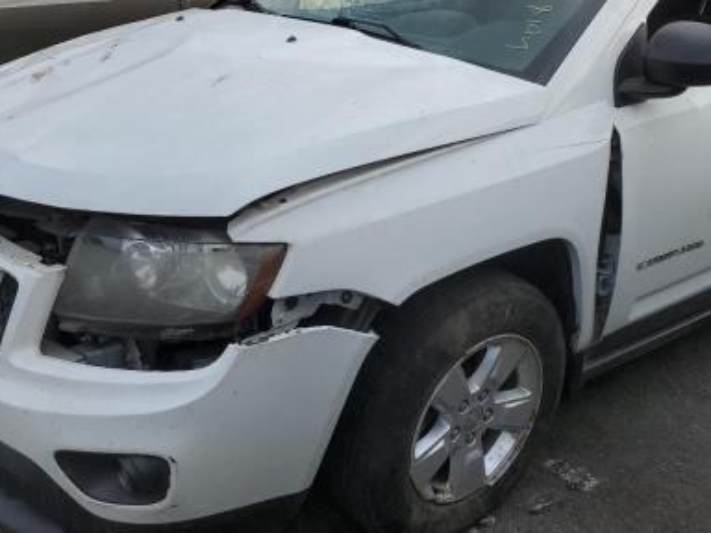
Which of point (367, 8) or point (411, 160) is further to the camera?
point (367, 8)

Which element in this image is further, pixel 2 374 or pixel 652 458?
pixel 652 458

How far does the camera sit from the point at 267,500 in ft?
7.27

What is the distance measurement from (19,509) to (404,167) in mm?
1108

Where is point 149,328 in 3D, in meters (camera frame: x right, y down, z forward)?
(-0.42, 0.12, 2.05)

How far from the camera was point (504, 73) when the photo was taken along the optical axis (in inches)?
101

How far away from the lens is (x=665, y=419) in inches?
132

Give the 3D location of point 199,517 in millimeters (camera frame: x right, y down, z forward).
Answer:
(-326, 525, 2134)

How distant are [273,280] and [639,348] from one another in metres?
1.52

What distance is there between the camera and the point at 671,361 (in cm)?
375

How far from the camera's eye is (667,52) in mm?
2541

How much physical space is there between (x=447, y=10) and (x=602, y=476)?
1492 mm

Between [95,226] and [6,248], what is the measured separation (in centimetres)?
22

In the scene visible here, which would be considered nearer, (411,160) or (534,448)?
(411,160)

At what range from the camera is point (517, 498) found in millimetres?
2864

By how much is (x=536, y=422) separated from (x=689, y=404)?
995mm

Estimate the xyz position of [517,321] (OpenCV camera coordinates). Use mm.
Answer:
(409, 138, 2480)

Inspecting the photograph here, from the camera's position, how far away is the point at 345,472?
2.35 m

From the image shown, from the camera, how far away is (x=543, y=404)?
108 inches

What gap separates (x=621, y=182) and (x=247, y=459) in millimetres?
1256

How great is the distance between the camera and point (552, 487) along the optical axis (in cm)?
293
